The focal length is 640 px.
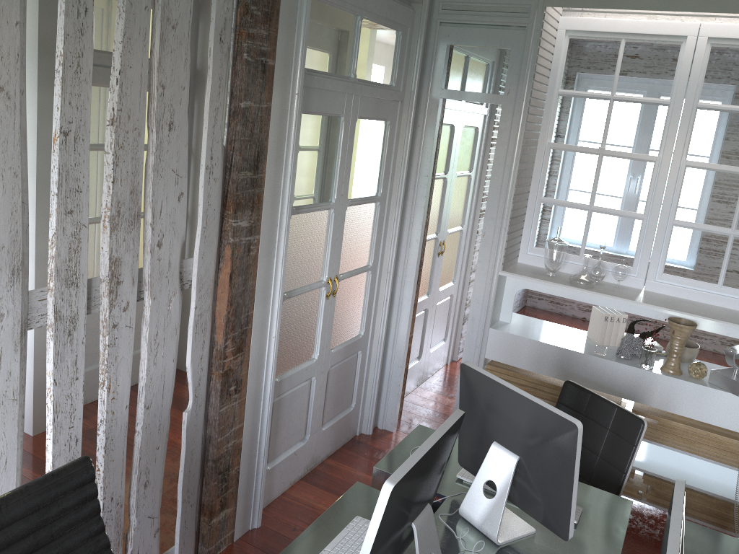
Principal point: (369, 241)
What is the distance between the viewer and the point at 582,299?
12.0 ft

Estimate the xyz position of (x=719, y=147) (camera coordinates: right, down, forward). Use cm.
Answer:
(185, -50, 339)

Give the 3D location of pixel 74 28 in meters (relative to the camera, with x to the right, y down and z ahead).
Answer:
(-0.82, -0.59, 1.78)

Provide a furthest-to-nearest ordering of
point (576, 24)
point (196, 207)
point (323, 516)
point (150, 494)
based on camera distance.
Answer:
point (196, 207)
point (576, 24)
point (150, 494)
point (323, 516)

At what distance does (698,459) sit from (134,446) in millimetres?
3053

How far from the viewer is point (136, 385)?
171 inches

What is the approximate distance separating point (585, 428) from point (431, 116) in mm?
1907

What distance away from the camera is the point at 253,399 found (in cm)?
286

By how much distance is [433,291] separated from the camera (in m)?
4.75

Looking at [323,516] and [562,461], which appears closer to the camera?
[562,461]

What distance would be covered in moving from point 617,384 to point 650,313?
0.43 meters

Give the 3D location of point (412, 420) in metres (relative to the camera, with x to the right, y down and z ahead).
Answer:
(0.29, 1.22, 4.33)

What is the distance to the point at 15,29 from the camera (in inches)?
64.4

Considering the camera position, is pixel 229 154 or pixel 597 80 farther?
pixel 597 80

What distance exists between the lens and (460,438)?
2281mm

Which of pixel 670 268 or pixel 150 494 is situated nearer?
pixel 150 494

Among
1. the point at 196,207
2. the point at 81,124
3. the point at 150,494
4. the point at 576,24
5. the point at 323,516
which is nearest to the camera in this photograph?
the point at 81,124

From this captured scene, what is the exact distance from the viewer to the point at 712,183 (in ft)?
11.2

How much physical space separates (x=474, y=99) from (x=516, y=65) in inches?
11.4

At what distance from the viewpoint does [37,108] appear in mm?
3237

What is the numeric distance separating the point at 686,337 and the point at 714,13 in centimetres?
170

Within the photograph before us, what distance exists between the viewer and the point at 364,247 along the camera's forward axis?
3660 millimetres

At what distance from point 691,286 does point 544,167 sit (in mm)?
1043
